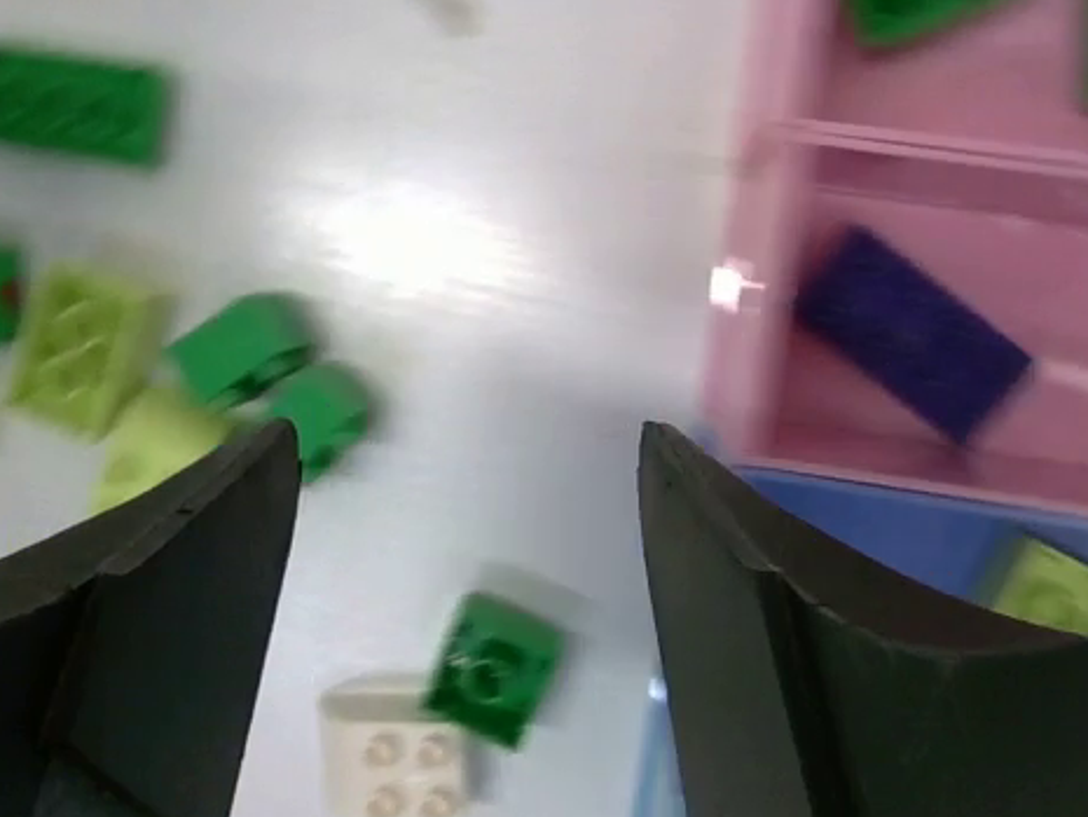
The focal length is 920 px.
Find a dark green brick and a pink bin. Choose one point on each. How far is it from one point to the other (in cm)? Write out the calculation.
Dark green brick: at (497, 661), depth ~ 26.3 cm
Pink bin: at (1075, 225), depth ~ 25.7 cm
Difference across the image ~ 20.5 cm
Depth difference = 26.3 - 25.7 = 0.6 cm
Total distance = sqrt(difference across the image**2 + depth difference**2) = sqrt(20.5**2 + 0.6**2) = 20.5 cm
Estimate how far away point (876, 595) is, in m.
0.079
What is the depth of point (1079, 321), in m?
0.258
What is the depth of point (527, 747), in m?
0.283
